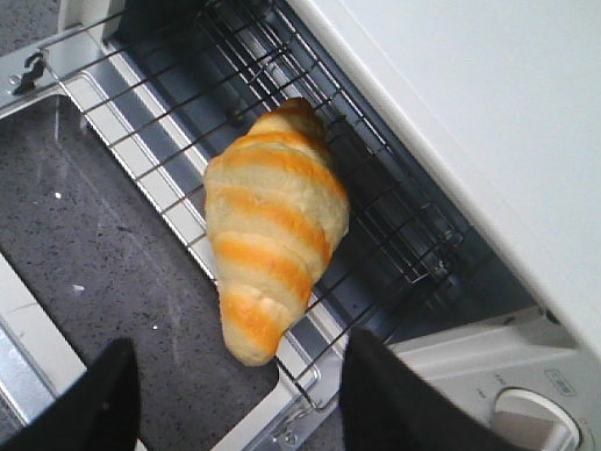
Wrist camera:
Is the tool tip left of the bread?
Yep
how far do the fingers have to go forward to get to the bread
Give it in inches. Leave out the unit.
6.7
